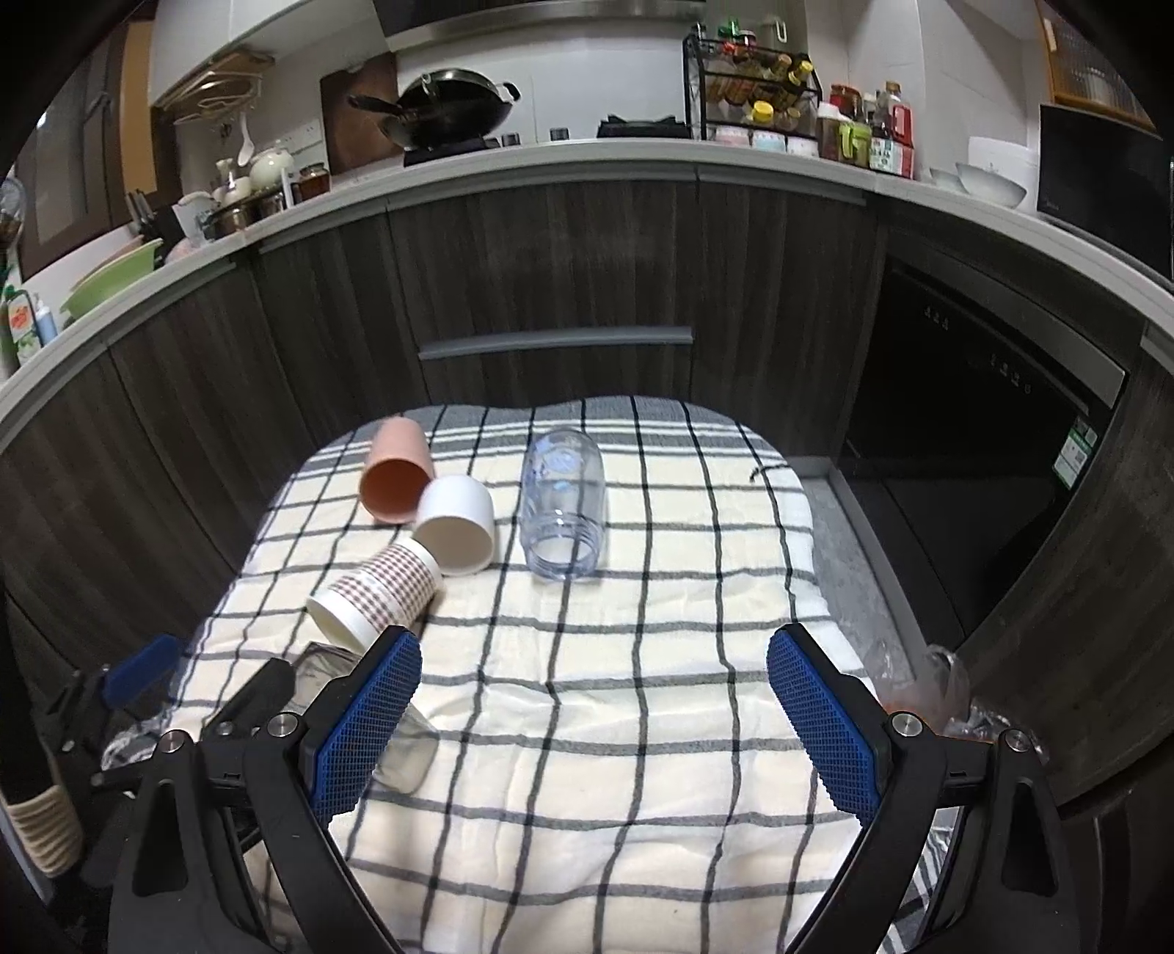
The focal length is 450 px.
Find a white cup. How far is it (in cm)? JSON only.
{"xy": [454, 514], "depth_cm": 32.4}
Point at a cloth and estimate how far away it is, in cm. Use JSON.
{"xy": [621, 787], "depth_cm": 23.2}
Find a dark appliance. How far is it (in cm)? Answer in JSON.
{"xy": [939, 485], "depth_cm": 61.9}
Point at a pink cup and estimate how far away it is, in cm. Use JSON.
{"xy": [397, 472], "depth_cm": 41.9}
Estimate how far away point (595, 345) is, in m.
0.887
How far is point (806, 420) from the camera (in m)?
0.990
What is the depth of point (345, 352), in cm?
88.1
